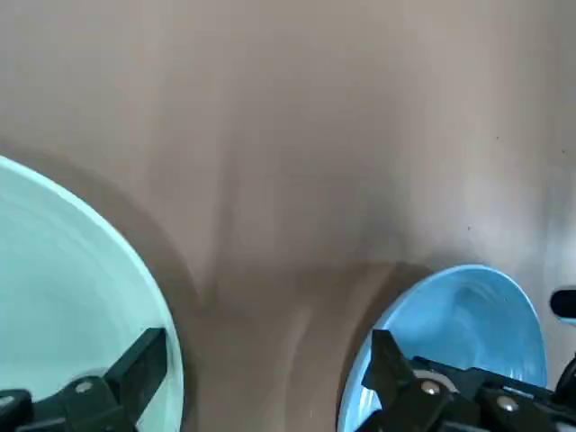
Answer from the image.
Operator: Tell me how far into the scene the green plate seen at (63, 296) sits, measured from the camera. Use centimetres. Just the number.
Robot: 13.8
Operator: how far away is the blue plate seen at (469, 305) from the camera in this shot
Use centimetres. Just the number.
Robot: 24.3
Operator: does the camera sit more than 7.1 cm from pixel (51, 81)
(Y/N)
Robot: Y
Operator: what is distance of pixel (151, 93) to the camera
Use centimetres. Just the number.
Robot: 15.6
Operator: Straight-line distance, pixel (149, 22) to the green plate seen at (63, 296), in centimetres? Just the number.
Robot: 12.3
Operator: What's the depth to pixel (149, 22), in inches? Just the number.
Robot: 6.1
